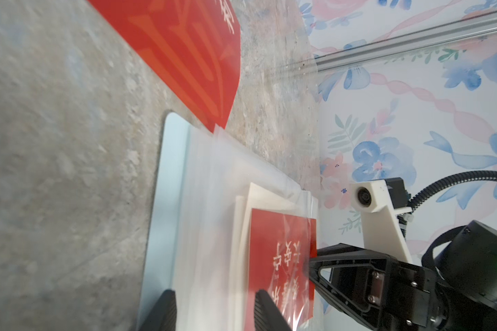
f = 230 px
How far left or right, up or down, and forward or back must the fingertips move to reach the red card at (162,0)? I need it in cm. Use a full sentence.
The TCP reaches the red card at (162,0) after a tool-frame translation of 2.2 centimeters left, 10.3 centimeters up and 5.2 centimeters forward.
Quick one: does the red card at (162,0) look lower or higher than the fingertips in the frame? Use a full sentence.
The red card at (162,0) is higher in the frame.
